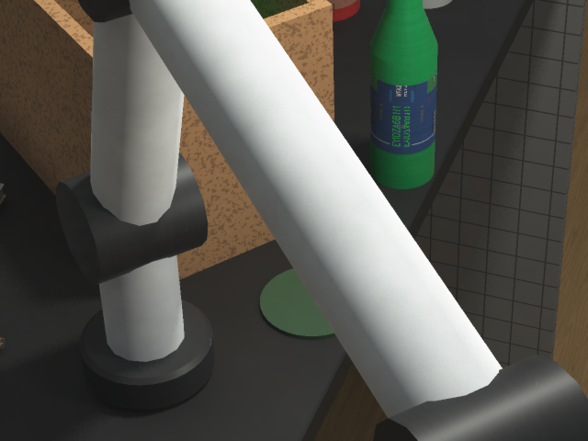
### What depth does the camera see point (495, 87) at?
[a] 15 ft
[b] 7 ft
b

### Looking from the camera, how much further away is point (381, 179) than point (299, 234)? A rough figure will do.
2 ft

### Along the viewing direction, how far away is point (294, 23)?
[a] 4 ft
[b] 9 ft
a

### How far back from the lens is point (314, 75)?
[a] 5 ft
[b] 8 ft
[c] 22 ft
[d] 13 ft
a

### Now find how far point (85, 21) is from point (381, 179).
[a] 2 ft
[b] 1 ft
b

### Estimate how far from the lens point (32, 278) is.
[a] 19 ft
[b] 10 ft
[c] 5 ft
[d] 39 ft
c

